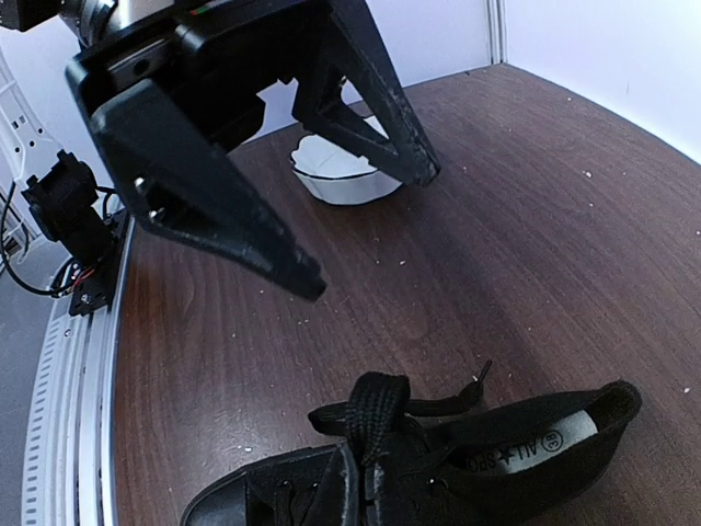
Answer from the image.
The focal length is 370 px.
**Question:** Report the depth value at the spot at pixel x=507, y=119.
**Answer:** 455 millimetres

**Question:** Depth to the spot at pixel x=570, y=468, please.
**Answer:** 134 millimetres

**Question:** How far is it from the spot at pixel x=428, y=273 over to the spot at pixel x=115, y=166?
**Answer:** 250 millimetres

